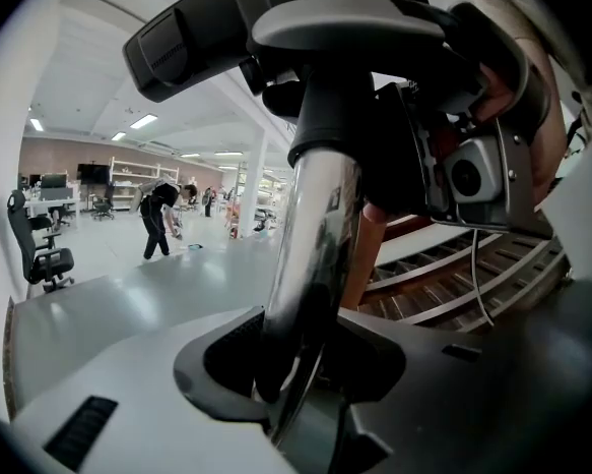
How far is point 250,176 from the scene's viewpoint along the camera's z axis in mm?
3050

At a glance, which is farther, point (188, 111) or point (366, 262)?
point (188, 111)

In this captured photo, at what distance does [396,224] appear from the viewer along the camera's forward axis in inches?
18.60

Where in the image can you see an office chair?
[33,244]

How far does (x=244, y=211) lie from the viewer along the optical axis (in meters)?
3.205

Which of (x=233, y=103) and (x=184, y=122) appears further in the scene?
(x=184, y=122)

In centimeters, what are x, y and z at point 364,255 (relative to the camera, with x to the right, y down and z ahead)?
(19.2, 5.4, 41.6)

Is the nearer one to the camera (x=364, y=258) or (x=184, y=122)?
(x=364, y=258)

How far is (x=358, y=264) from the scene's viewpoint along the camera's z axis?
424 mm

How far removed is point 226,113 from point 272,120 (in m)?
0.997

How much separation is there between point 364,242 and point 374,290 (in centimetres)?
21.0

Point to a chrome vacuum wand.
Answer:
[313, 244]

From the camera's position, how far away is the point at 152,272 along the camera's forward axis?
1.267 metres

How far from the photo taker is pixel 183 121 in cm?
268.5

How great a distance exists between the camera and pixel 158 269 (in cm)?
136.5

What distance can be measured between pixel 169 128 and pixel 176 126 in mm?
317

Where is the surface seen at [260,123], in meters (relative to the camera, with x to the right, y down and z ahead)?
(-0.683, -2.247, 2.562)

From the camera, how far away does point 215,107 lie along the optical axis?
2.227 meters

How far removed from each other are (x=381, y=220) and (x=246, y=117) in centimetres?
320.8
